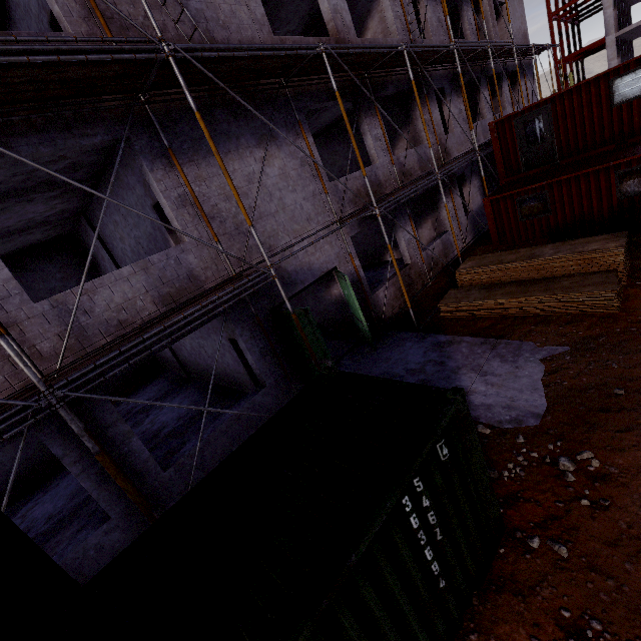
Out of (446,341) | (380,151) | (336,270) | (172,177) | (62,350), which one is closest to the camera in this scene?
(62,350)

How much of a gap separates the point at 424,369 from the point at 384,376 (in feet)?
3.53

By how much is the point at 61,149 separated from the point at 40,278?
39.3 ft

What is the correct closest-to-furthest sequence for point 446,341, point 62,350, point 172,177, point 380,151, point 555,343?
point 62,350 < point 172,177 < point 555,343 < point 446,341 < point 380,151

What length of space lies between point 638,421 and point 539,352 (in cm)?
264

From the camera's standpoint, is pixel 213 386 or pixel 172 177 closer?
pixel 172 177

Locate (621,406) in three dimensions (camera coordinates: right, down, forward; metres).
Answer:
(5.17, 1.47, 5.50)

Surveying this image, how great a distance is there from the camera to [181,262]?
7.00 metres

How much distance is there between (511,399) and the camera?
21.9 feet

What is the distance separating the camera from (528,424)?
6.02 meters

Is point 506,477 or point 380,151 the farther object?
point 380,151

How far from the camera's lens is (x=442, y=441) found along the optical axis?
3.46m

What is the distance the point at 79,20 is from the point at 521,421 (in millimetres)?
11110

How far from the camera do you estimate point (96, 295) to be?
596 cm

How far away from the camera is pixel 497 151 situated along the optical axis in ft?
46.3

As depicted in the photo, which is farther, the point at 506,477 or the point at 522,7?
the point at 522,7

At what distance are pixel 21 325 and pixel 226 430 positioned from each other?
438cm

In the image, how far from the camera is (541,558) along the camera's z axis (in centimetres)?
414

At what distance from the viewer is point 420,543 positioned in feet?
10.6

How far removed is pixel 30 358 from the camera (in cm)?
534

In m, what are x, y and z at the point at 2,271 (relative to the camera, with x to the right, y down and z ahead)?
(-5.10, -0.78, 5.14)

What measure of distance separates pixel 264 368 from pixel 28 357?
15.1 ft

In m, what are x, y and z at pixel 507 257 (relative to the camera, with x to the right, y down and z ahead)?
(6.06, -2.03, 10.41)
